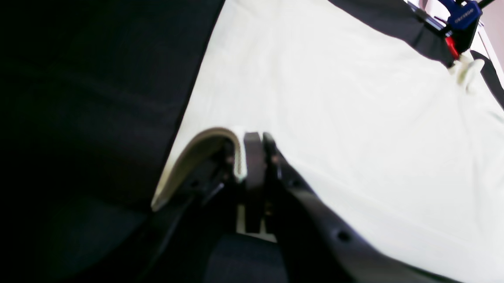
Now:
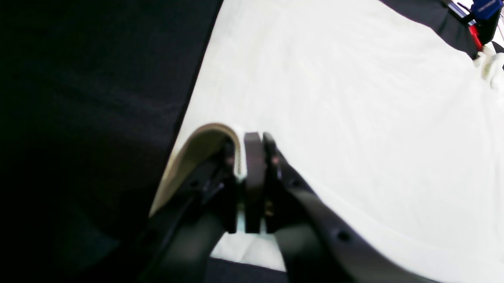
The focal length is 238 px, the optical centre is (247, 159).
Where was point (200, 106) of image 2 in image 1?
[198, 106]
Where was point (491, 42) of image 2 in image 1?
[468, 50]
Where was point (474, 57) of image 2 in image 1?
[449, 66]
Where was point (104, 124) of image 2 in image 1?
[114, 122]
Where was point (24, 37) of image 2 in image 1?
[46, 49]
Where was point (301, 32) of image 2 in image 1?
[286, 45]
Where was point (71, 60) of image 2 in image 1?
[86, 68]
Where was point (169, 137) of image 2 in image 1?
[170, 133]
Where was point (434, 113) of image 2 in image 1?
[412, 114]
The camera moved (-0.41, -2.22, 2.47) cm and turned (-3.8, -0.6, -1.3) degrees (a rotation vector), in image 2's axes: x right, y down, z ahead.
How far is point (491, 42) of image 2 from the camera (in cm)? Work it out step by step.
In image 1: (468, 50)
Lens distortion: too large to triangulate
Depth: about 56.1 cm
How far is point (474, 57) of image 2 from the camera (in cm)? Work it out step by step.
In image 1: (449, 66)
Lens distortion: small
Without the rotation = (449, 66) rotated by (3.8, 0.6, 1.3) degrees = (461, 51)
Shift in x = 461 - 474 = -13 px
Pixels from centre = 461 - 247 = 214 px
Depth = (focal length * move right - pixels from centre * move ahead) / shift = (238 * (-0.41) - 214 * 2.47) / (-13) = (-97.58 - 528.58) / (-13) = -626.16 / (-13) = 48.2 cm
